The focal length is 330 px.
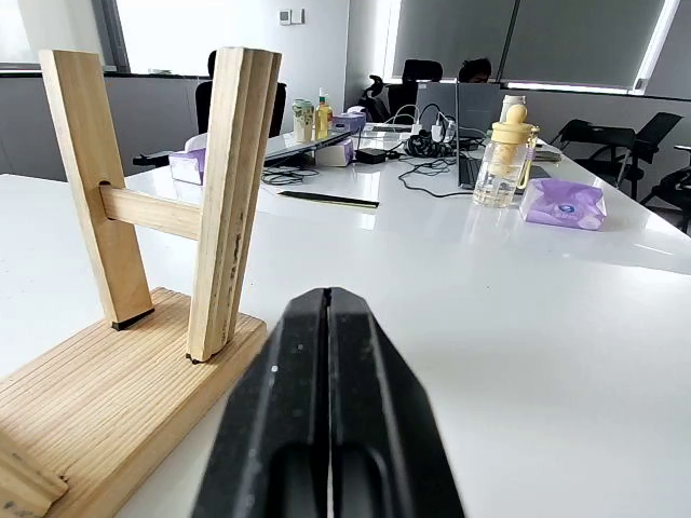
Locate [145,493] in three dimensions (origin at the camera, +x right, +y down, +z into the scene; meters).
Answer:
(-0.112, 0.128, 0.193)

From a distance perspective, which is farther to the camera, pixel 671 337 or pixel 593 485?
pixel 671 337

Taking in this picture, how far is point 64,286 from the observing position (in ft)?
1.258

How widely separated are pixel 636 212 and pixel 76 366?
37.61 inches

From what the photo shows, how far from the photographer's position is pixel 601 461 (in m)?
0.223

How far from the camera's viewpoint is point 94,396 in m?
0.222

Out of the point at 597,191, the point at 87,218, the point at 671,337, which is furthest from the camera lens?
the point at 597,191

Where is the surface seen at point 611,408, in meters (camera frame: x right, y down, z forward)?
(0.220, 0.104, 0.260)

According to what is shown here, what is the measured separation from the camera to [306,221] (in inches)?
23.13

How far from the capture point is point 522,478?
21.2 cm

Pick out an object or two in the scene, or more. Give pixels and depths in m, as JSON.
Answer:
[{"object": "seat board", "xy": [98, 399], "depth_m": 0.221}, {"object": "bottle", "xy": [499, 162], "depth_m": 0.650}, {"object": "purple pack", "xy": [561, 202], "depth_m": 0.586}]

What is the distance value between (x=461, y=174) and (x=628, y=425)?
74.8 cm

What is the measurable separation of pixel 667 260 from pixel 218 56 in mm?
654

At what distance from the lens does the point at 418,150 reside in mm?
1102

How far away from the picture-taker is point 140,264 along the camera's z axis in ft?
0.914

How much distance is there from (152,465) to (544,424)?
273 mm

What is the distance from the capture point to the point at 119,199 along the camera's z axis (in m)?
0.236

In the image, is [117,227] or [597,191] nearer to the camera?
[117,227]
